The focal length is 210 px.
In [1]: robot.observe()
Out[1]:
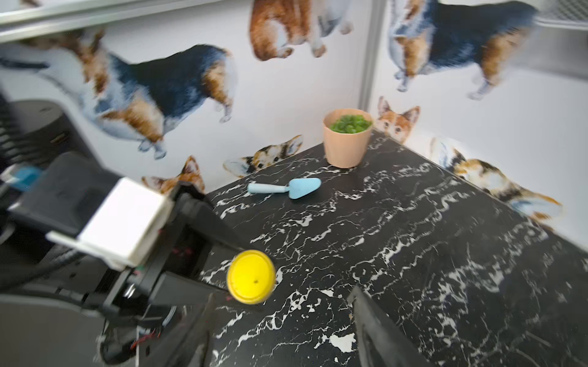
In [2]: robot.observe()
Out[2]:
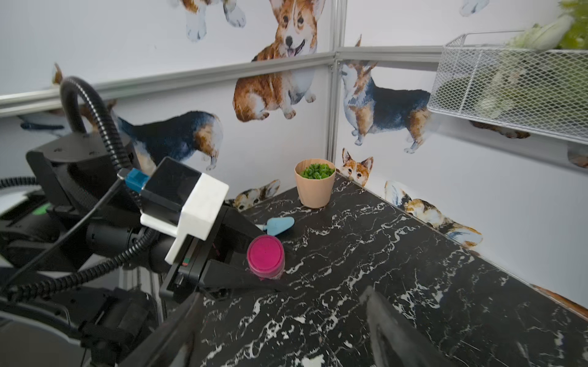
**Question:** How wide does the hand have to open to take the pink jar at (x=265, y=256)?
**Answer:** 1.3 in, roughly.

